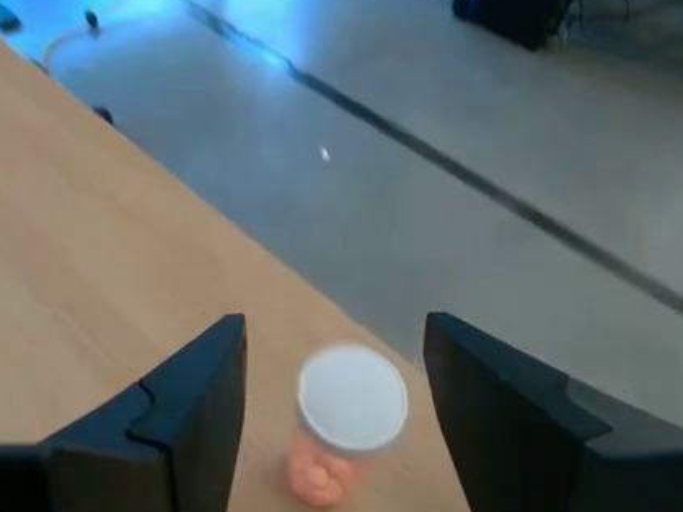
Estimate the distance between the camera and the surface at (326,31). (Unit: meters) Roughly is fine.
about 2.3 m

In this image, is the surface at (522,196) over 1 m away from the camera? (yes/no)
yes

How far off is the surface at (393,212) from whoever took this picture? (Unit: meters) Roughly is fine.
about 1.7 m

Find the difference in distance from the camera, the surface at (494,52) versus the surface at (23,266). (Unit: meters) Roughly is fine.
about 2.2 m

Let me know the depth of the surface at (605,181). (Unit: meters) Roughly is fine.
about 1.9 m

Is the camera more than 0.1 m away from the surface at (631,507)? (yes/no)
no

